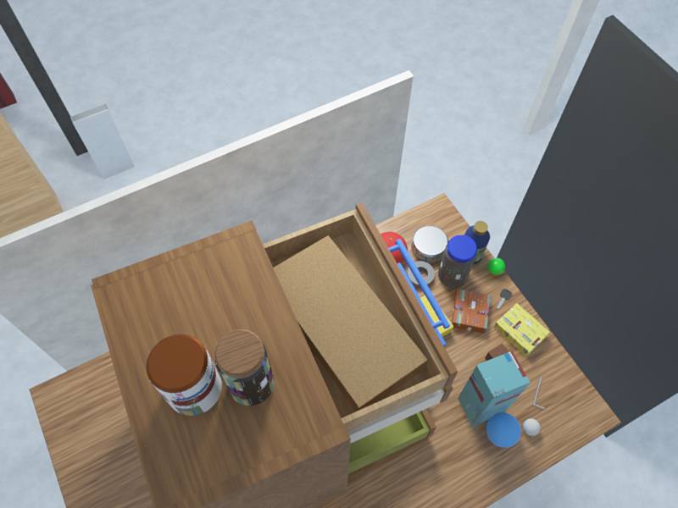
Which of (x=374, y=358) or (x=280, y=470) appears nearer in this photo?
(x=280, y=470)

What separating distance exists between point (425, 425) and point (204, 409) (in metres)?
0.53

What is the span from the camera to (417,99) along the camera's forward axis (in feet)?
9.15

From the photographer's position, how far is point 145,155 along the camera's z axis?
263.1cm

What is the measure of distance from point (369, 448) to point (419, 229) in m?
0.51

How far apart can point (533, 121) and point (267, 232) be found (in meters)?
1.45

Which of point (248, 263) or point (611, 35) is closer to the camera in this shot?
point (248, 263)

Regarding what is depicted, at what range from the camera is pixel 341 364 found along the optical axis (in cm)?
90.4

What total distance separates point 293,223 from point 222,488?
100.9 cm

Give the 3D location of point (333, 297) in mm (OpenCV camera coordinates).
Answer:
(-8, 67, 957)

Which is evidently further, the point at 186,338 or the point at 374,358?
the point at 374,358

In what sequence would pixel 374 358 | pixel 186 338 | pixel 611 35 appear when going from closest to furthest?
pixel 186 338 → pixel 374 358 → pixel 611 35

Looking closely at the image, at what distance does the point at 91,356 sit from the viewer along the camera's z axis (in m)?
1.73

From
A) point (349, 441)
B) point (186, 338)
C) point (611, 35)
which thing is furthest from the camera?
point (611, 35)

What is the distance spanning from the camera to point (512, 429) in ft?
3.93

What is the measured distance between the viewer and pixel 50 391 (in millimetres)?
1300

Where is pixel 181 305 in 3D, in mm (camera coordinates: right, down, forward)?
(-228, 74, 903)

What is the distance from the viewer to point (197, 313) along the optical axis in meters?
0.90

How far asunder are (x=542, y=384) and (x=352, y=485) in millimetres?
451

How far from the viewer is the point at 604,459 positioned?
2.02 m

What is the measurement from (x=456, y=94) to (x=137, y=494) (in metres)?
2.19

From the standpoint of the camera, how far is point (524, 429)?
124.6 centimetres

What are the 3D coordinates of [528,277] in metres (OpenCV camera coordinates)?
(0.627, 0.077, 2.057)
